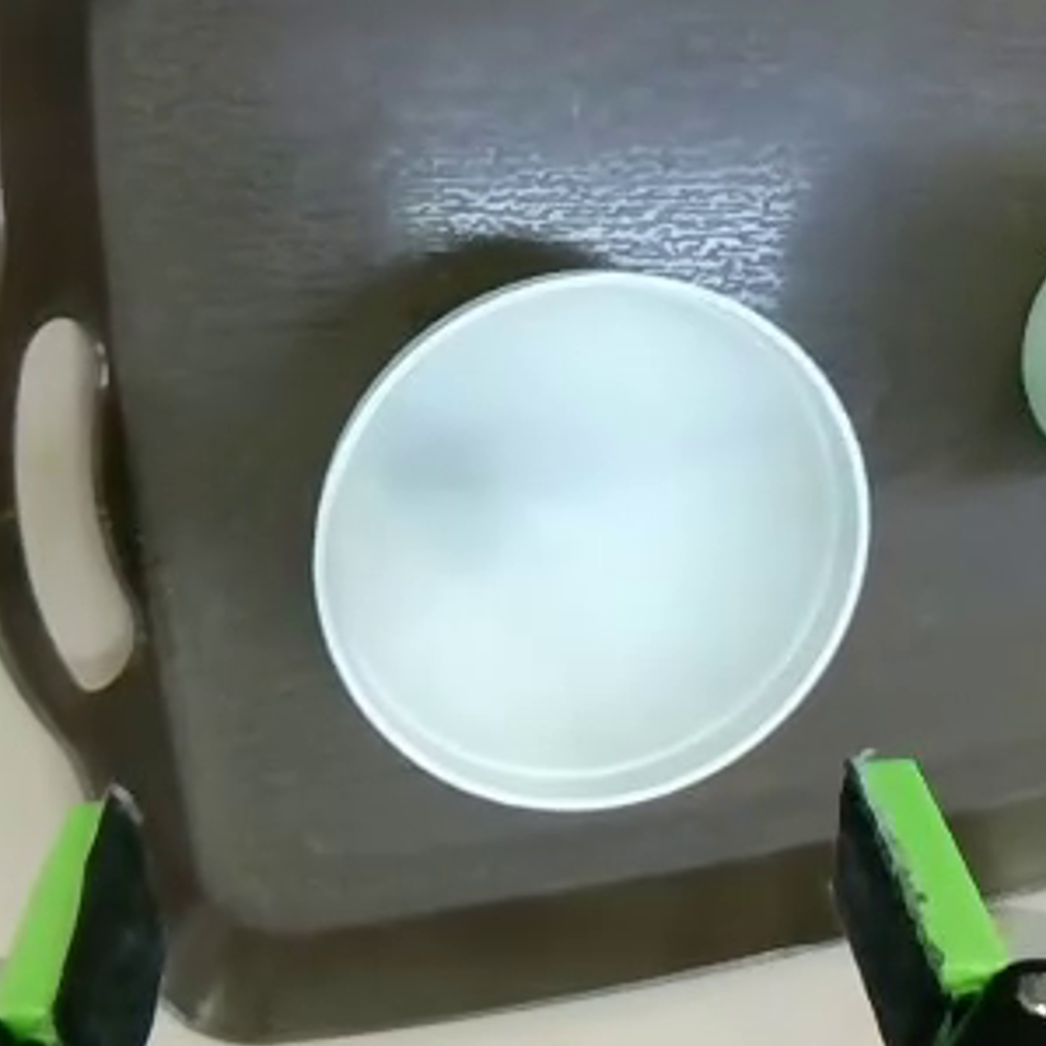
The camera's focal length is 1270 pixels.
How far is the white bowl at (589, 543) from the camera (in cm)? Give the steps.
Real size ≈ 11.6 cm
Opposite edges: (316, 542), (865, 542)
Size in pixels = 865 − 316 = 549 px
Depth = focal length × real size ÷ size in pixels = 1270 × 11.6 ÷ 549 = 26.8 cm
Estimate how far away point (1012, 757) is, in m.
0.363
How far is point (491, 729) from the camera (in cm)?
27.0
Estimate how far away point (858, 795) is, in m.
0.131
